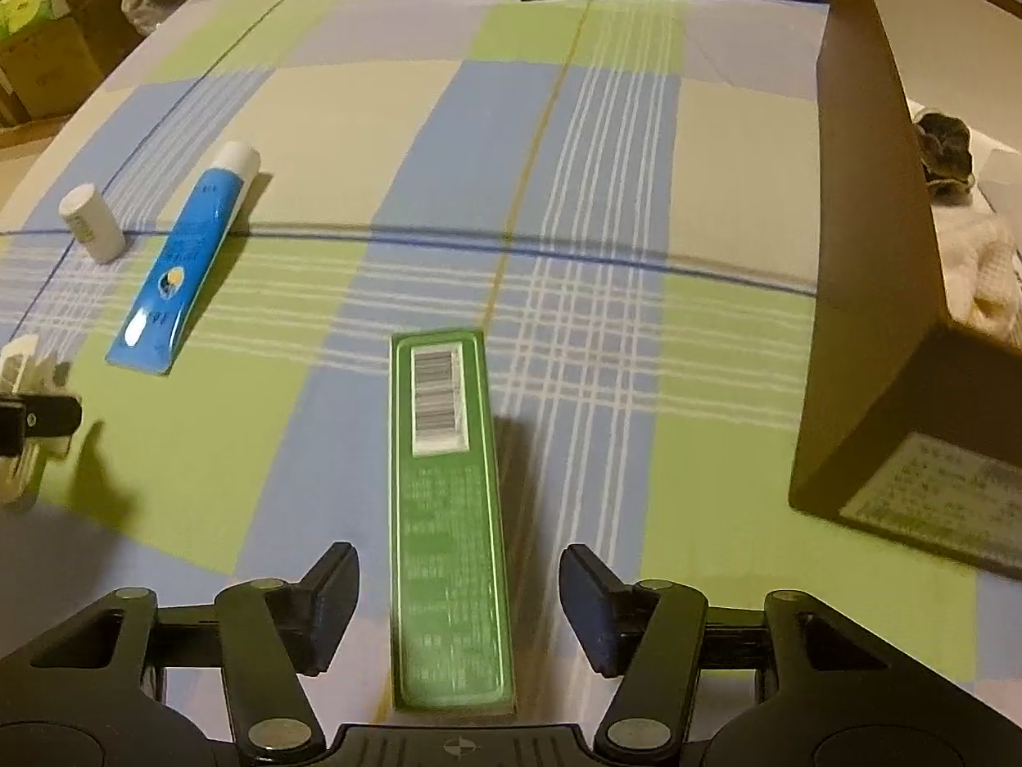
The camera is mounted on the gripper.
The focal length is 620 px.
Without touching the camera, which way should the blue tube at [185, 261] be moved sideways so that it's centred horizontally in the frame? right
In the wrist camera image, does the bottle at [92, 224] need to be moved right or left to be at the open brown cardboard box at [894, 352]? right
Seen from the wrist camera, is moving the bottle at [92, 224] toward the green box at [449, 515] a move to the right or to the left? right
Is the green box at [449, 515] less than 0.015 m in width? no
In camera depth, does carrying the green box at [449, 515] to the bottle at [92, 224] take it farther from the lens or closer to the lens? farther
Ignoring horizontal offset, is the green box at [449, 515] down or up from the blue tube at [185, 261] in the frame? down
